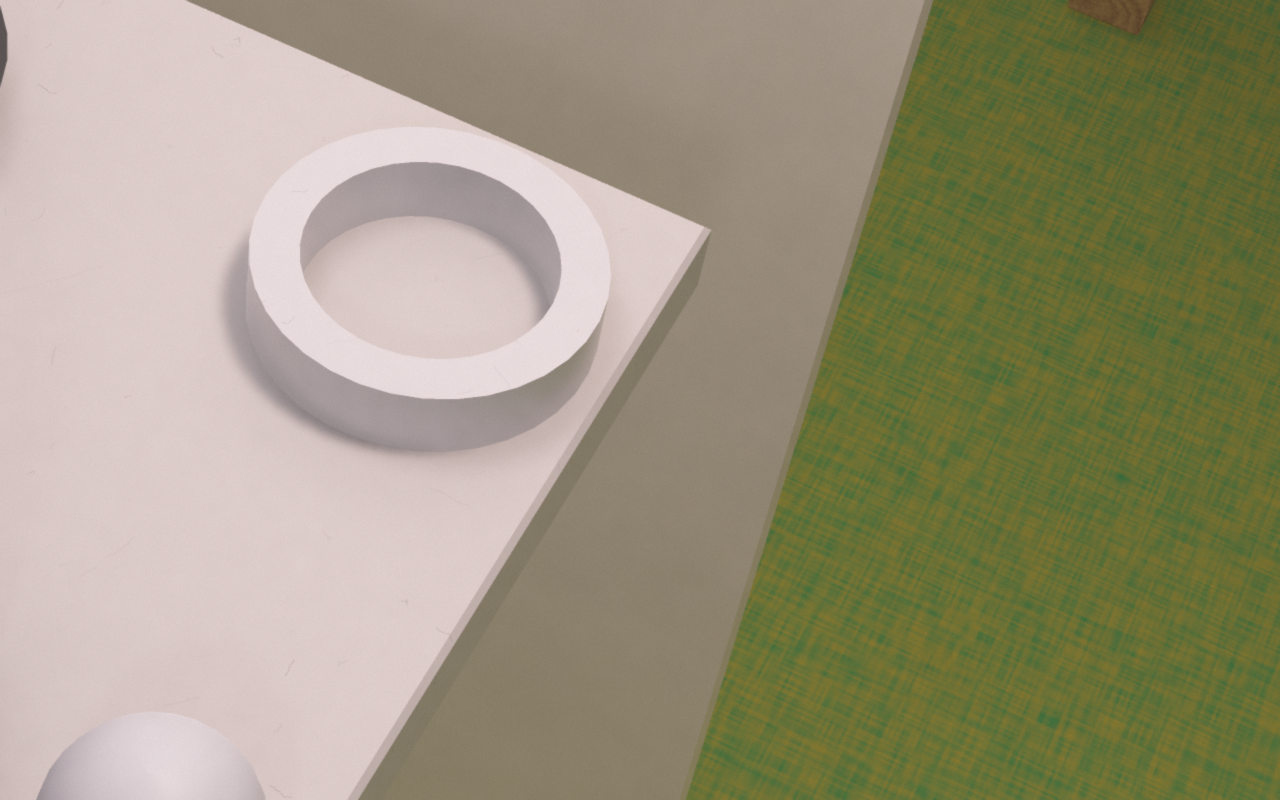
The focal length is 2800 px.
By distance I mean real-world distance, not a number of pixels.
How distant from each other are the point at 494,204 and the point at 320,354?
0.289 feet

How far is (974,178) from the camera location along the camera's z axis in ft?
6.854

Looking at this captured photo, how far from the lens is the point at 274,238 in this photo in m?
0.806

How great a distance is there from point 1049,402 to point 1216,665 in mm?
231

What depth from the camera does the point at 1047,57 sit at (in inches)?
86.02

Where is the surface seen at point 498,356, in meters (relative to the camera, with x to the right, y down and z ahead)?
(-0.040, -0.012, 0.791)

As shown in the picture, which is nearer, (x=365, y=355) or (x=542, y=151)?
(x=365, y=355)

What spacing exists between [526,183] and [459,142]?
0.025 metres

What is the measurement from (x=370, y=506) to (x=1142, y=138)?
4.775ft

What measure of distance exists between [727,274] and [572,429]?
0.386 m

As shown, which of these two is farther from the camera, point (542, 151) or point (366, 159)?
point (542, 151)

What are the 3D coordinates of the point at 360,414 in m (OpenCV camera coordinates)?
(-0.079, 0.004, 0.787)

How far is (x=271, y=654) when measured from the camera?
746mm

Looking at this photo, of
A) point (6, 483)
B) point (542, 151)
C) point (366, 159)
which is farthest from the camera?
point (542, 151)

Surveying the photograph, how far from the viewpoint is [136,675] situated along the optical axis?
2.415 ft

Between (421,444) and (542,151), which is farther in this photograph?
(542,151)

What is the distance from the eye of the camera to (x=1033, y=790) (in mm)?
1756

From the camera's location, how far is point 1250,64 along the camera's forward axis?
2215 millimetres

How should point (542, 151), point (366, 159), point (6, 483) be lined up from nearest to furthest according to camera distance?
1. point (6, 483)
2. point (366, 159)
3. point (542, 151)

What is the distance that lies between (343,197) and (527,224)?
5.5cm

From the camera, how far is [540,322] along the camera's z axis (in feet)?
2.628

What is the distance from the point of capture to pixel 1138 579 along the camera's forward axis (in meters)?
1.874

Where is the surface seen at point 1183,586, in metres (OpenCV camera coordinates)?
(0.364, 0.125, 1.876)
